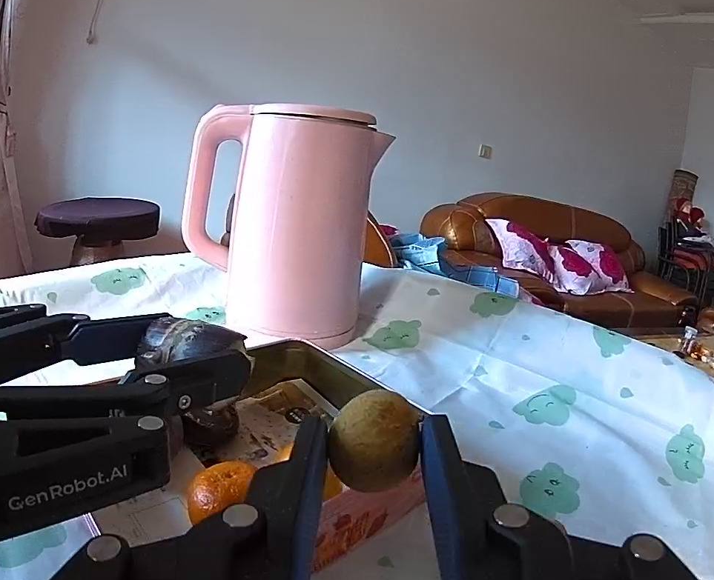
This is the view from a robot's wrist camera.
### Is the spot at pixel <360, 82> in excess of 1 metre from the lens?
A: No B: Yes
B

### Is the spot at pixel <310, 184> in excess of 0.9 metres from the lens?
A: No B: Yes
A

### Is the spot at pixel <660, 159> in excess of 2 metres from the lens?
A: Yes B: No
A

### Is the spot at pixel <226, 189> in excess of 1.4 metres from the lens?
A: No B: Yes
B

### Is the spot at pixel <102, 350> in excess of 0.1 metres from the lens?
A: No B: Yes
B

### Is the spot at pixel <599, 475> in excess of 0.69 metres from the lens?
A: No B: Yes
A

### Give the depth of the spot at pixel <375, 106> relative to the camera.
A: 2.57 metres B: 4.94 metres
A

